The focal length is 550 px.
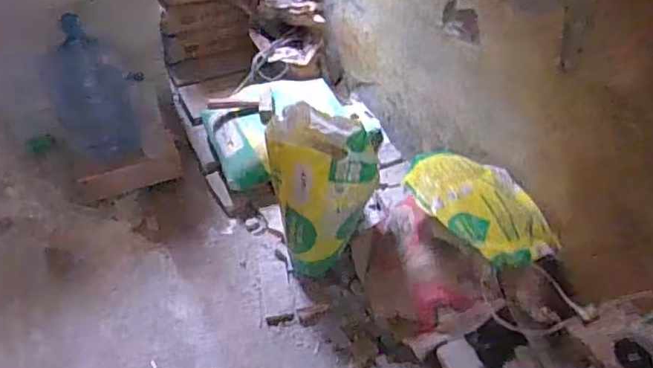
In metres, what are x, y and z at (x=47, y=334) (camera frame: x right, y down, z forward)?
(-0.785, 0.422, 1.553)

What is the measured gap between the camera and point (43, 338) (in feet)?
5.07

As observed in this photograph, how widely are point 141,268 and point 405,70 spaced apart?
1.07 meters

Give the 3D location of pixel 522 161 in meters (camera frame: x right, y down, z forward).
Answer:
(0.541, -0.061, 1.517)

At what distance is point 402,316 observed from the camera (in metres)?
1.53

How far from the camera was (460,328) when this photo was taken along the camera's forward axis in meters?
1.44

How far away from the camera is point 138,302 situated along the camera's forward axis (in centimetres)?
163.4

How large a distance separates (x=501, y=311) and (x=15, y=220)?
59.61 inches

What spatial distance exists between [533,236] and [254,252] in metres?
0.85

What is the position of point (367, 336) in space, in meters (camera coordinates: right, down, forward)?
(0.116, 0.432, 1.559)

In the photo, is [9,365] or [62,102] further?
[62,102]

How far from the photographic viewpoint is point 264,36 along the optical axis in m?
2.13

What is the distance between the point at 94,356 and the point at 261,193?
0.69m

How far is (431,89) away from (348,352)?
0.86 meters

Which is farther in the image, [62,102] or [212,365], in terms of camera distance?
[62,102]

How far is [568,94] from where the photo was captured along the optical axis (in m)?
1.28

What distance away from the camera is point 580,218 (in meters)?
1.37

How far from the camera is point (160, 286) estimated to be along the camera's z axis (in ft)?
5.44

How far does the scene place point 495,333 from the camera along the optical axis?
1.38m

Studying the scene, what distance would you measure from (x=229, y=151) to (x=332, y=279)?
1.832 ft

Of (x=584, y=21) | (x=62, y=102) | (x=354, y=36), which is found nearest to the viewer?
(x=584, y=21)

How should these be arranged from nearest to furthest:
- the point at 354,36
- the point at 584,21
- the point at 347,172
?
the point at 584,21
the point at 347,172
the point at 354,36

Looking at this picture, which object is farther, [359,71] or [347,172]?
[359,71]
